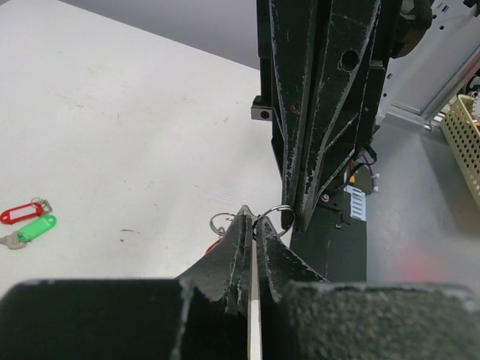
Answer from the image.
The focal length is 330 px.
If this image were spun half a turn, would the gripper appear left of the green-tagged key at x=34, y=229?
yes
Does the green-tagged key at x=34, y=229 come after or before the image centre in a left-to-right scan?
before
